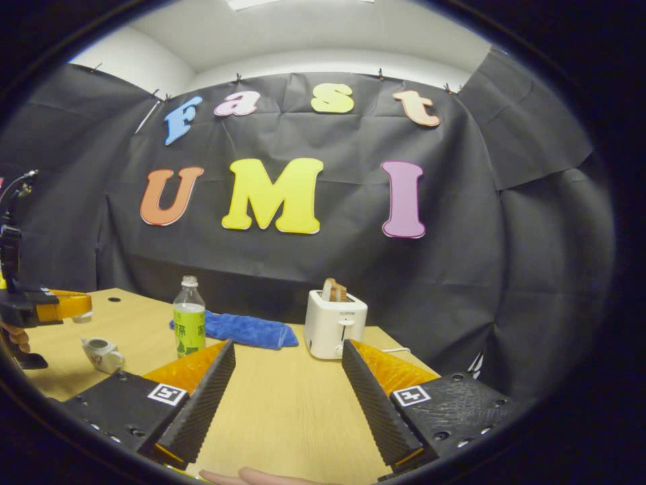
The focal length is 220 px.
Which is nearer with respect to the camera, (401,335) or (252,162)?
(401,335)

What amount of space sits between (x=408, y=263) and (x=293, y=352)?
475 millimetres

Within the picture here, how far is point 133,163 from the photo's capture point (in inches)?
31.57

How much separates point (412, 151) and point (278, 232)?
2.013 feet

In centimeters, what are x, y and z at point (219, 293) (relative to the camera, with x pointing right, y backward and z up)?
(-37.8, -70.7, -21.3)

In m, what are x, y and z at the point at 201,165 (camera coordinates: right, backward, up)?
(-0.519, -0.782, 0.393)

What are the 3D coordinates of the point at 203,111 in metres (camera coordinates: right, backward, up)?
(-0.605, -0.822, 0.819)

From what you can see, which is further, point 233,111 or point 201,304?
point 233,111

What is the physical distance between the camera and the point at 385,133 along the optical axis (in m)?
0.742

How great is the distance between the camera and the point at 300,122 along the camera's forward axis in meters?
0.790

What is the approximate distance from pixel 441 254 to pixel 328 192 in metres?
0.463

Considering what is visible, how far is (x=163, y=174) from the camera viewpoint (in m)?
0.788

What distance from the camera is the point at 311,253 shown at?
71.9cm

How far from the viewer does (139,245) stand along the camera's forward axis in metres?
0.736

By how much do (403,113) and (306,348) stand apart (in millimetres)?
1078

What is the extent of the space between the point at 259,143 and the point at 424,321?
98.9 cm

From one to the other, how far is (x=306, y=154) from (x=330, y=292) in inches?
22.58

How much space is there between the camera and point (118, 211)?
2.473 ft

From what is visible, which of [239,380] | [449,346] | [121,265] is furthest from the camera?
[121,265]

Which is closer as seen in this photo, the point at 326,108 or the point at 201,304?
the point at 201,304

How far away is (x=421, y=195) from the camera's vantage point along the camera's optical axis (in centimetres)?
67.5

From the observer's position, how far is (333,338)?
1.518 ft

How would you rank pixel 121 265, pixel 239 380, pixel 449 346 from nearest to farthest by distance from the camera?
1. pixel 239 380
2. pixel 449 346
3. pixel 121 265
